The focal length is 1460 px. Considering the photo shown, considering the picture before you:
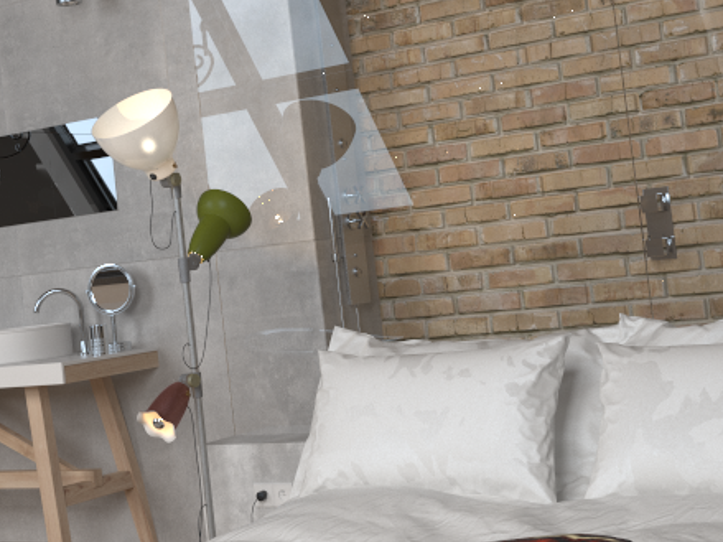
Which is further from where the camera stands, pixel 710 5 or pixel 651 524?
pixel 710 5

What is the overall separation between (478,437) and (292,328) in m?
1.13

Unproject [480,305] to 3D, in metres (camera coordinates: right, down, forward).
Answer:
(0.34, 0.10, 4.28)

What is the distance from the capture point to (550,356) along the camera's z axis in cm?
367

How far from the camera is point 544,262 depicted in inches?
164

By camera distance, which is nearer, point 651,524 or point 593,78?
point 651,524

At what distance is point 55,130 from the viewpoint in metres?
5.85

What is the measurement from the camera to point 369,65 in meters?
4.41

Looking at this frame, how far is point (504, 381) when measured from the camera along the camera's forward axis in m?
3.65

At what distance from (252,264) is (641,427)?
5.31 feet

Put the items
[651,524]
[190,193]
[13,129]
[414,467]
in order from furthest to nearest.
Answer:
1. [13,129]
2. [190,193]
3. [414,467]
4. [651,524]

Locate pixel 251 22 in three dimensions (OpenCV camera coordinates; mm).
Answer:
(-351, -792, 4607)

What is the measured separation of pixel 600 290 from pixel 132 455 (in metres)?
2.34

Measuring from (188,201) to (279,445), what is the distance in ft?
4.75

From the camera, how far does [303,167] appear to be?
4.54m

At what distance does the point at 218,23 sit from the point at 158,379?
5.27 feet

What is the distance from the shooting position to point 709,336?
3610 mm

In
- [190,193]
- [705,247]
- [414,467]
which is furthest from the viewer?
[190,193]

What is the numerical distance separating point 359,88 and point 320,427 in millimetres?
1116

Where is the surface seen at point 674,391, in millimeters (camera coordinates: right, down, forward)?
(708, 270, 3427)

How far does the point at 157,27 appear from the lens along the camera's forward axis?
5569 millimetres

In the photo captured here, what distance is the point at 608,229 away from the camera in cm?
408

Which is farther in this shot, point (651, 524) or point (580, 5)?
point (580, 5)
